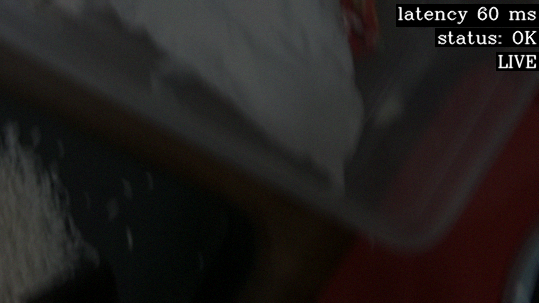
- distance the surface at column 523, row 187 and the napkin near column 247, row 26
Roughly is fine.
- 23 cm
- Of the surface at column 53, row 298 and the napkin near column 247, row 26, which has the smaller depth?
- The surface at column 53, row 298
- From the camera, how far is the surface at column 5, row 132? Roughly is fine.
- 22 cm
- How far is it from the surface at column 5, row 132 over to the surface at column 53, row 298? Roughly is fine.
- 16 cm
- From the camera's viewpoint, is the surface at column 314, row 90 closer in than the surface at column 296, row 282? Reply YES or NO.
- YES
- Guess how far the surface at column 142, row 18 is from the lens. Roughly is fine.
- 19 cm
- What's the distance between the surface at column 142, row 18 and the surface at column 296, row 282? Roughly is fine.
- 17 cm
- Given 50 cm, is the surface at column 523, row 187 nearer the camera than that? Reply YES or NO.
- YES
